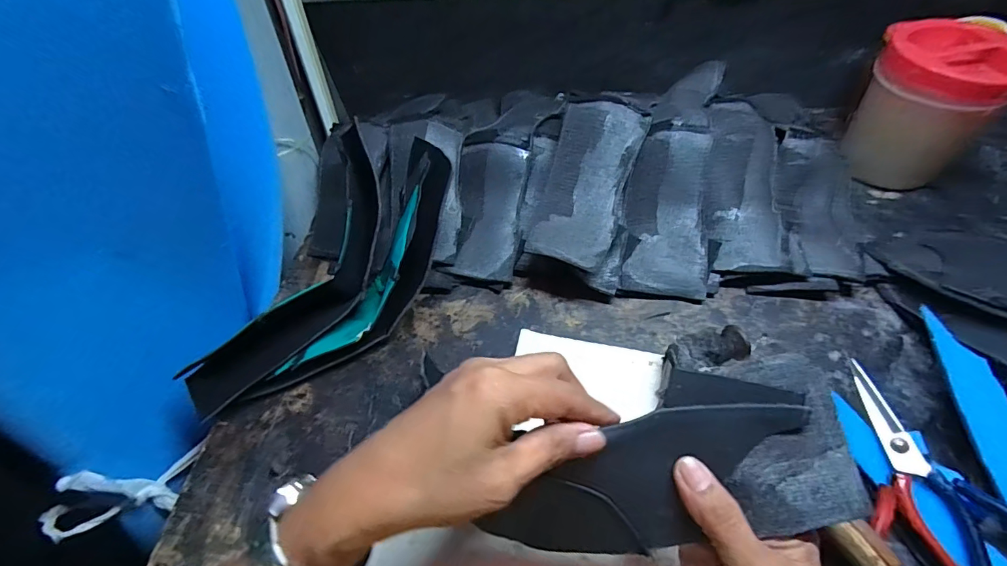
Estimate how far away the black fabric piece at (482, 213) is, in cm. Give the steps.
Endpoints: (501, 143), (479, 280)
Physical size: about 15.8 cm
Size in the image = sqrt((501 - 479)^2 + (280 - 143)^2) = 139 px
Focal length: about 440 px
Depth = focal length * physical size / size in the image = 440 * 15.8 / 139 = 50.0 cm
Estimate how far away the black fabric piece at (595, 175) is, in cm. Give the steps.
Endpoints: (613, 102), (561, 261)
Physical size: about 17.5 cm
Size in the image = sqrt((613 - 561)^2 + (261 - 102)^2) = 167 px
Depth = focal length * physical size / size in the image = 440 * 17.5 / 167 = 46.1 cm
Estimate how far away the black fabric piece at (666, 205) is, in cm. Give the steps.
Endpoints: (675, 131), (663, 296)
Physical size: about 17.5 cm
Size in the image = sqrt((675 - 663)^2 + (296 - 131)^2) = 165 px
Depth = focal length * physical size / size in the image = 440 * 17.5 / 165 = 46.7 cm
